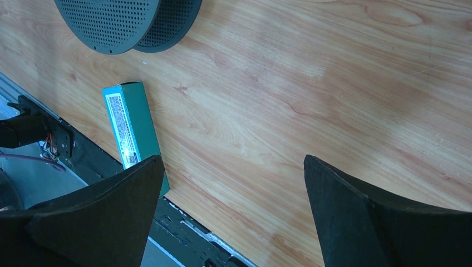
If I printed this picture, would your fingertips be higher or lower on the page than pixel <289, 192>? higher
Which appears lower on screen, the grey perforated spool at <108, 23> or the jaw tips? the jaw tips
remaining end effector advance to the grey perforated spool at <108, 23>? approximately 7.2 inches
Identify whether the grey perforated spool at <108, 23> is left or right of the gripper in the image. left
